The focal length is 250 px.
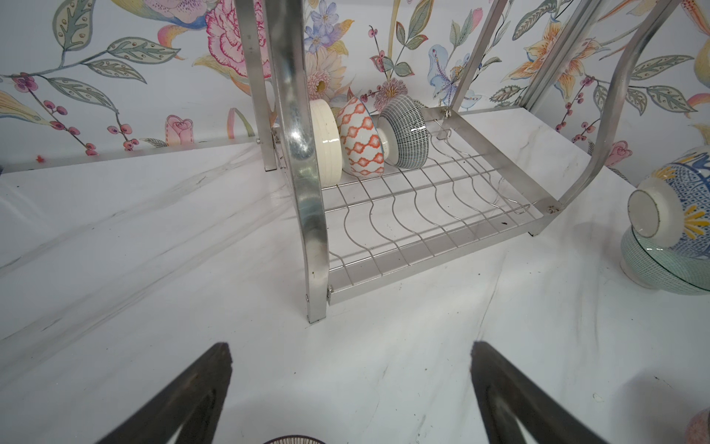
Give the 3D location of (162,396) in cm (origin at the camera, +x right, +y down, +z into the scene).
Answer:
(-5.1, 4.6, 6.8)

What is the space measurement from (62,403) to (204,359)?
282mm

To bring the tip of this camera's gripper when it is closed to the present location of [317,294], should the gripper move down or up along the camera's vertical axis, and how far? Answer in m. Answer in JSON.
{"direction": "down", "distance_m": 0.021}

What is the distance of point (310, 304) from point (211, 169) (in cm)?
30.7

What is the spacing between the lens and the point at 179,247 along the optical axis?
33.2 centimetres

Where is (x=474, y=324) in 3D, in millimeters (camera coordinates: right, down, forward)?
(155, 128, 313)

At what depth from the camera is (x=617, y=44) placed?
0.570 metres

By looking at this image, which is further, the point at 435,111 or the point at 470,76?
the point at 435,111

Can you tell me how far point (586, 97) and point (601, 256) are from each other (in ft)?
1.520

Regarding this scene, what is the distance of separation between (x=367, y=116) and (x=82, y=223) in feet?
1.339

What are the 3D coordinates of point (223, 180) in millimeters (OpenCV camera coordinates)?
(-213, -55, 416)

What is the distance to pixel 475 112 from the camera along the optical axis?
0.695 meters

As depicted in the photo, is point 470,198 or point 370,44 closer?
point 470,198

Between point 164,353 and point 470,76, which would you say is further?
point 470,76

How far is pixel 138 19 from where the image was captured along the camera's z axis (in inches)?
13.92

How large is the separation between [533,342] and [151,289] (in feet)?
1.532

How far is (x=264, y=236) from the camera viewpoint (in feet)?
1.171

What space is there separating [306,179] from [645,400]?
437 mm

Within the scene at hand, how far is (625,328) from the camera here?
13.06 inches

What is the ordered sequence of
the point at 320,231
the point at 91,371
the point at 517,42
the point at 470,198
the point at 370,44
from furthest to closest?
1. the point at 517,42
2. the point at 370,44
3. the point at 470,198
4. the point at 91,371
5. the point at 320,231

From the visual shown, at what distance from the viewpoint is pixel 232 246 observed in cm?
34.2

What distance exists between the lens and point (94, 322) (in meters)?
0.268

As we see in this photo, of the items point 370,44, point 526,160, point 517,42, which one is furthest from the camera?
point 517,42

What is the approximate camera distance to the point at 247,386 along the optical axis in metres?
0.249

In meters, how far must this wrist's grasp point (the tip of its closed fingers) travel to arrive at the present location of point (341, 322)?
0.214

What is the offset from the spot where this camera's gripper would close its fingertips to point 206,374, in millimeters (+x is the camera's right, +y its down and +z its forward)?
(-45, -4, -15)

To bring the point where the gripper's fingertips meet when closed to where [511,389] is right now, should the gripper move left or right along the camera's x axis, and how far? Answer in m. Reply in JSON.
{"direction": "right", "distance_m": 0.048}
